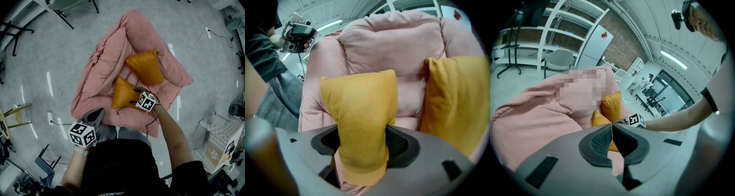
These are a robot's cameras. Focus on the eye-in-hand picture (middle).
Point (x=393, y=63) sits 132 mm from the camera.
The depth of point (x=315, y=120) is 133 mm.
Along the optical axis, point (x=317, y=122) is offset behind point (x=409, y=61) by 21 mm.
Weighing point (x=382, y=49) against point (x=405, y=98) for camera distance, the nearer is point (x=382, y=49).
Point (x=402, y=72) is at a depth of 141 mm.
